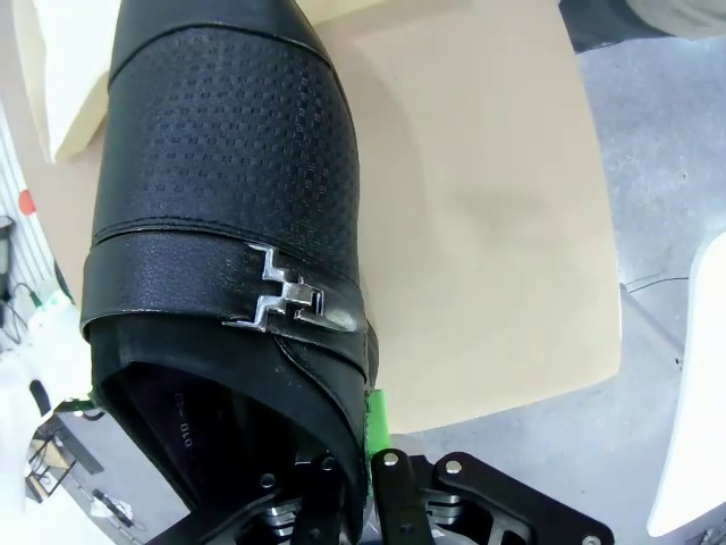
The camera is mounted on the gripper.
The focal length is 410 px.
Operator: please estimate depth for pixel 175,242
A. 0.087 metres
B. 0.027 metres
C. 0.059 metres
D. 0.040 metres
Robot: A
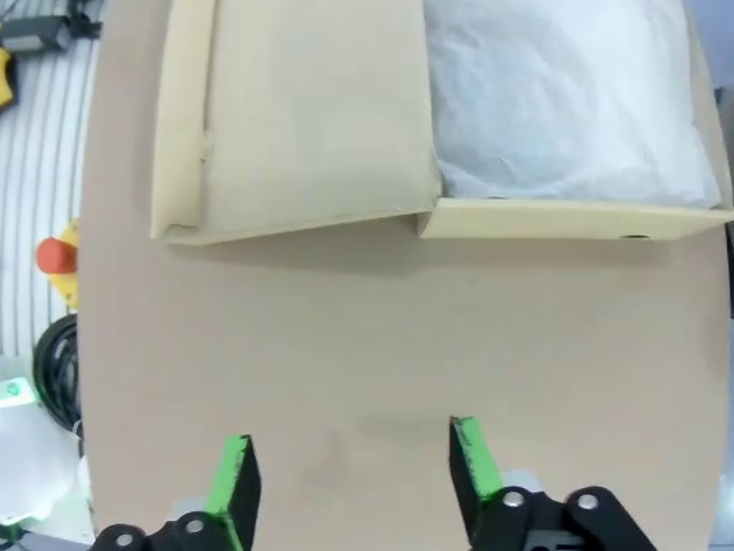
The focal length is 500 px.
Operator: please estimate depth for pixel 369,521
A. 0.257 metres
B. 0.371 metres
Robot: B
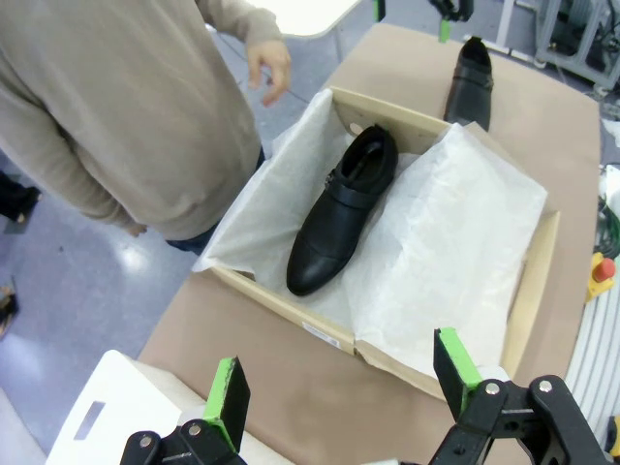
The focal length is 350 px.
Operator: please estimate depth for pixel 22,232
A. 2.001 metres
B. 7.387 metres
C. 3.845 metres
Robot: A
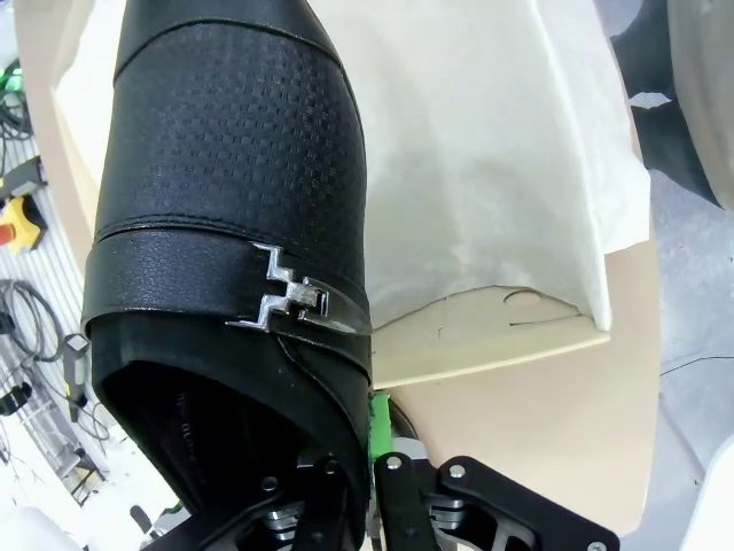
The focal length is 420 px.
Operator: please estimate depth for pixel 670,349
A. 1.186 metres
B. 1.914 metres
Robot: A
